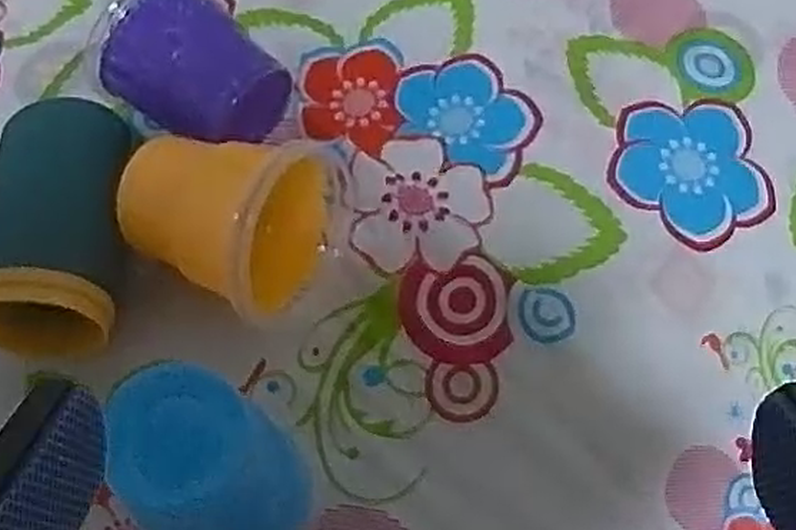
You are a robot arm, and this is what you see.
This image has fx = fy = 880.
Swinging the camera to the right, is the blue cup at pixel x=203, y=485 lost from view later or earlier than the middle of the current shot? Earlier
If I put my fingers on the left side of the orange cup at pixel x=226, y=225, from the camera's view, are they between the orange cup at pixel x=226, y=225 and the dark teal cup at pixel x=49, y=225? Yes
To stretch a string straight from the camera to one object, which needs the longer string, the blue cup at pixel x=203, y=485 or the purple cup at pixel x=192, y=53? The purple cup
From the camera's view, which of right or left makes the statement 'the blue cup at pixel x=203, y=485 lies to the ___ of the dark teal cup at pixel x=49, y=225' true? Right
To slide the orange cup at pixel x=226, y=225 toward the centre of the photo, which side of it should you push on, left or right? Left
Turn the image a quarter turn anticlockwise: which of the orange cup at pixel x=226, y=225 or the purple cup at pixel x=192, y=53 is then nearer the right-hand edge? The orange cup
